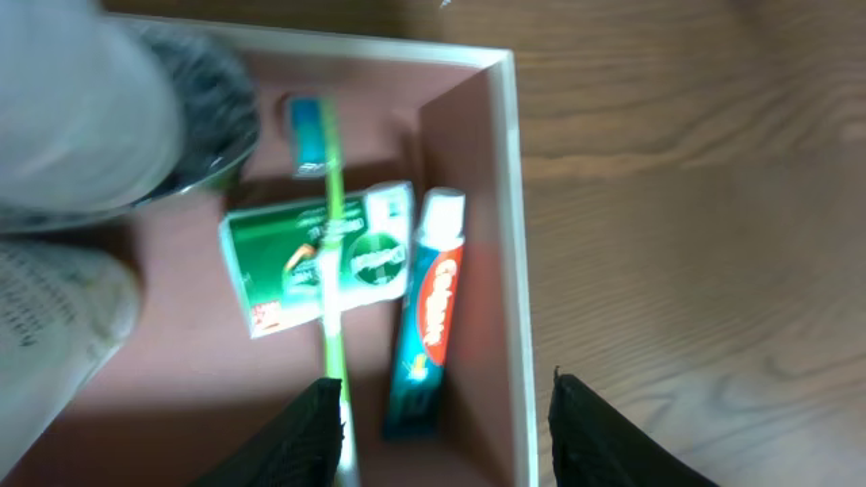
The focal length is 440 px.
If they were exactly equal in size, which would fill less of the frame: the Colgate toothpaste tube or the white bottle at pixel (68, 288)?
the Colgate toothpaste tube
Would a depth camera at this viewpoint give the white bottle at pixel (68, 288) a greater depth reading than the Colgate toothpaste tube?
no
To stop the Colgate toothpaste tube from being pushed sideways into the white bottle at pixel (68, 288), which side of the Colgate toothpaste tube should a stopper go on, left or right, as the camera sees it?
left
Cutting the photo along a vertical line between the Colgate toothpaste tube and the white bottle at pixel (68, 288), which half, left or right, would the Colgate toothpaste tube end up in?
right
